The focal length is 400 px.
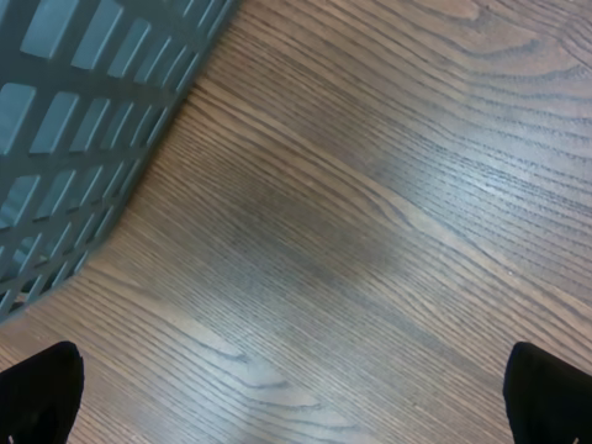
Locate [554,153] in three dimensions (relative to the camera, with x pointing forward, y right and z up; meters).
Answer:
(0.253, 0.162, 0.043)

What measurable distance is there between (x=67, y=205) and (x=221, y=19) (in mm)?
149

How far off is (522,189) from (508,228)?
0.087ft

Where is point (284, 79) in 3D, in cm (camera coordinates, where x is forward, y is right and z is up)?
(26.9, -0.8, 9.6)

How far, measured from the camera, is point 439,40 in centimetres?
25.2

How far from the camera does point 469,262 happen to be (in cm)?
27.1

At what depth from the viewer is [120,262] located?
1.012 feet

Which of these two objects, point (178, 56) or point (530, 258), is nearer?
point (178, 56)

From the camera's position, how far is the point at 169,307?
30.9 cm

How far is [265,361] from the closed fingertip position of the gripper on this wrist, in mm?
223

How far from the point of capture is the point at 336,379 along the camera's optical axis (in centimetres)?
29.8

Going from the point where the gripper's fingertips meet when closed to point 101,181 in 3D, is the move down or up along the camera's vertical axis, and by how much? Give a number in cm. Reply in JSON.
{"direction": "up", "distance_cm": 5.8}

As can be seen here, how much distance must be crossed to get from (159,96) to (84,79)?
8.0 centimetres

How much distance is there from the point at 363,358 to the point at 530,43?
23.3 centimetres

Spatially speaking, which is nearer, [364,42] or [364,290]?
[364,42]

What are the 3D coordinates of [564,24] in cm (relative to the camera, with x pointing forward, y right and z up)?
(24.1, 16.1, 11.9)

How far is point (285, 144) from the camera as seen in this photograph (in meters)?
0.276

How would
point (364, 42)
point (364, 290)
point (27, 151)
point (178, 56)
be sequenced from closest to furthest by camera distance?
1. point (27, 151)
2. point (178, 56)
3. point (364, 42)
4. point (364, 290)

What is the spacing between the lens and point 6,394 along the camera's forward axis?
0.231 ft

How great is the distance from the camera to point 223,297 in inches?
11.83

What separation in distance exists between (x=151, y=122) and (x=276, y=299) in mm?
149

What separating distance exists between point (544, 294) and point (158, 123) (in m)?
0.281

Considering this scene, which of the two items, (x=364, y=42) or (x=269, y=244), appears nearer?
(x=364, y=42)

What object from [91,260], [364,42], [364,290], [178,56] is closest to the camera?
[178,56]

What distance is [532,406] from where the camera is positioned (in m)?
0.078

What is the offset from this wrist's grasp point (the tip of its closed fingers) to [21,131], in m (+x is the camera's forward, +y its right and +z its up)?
(0.054, -0.101, 0.069)

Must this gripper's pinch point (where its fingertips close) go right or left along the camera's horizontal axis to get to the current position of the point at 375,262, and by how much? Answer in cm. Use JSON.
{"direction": "right", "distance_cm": 5.8}
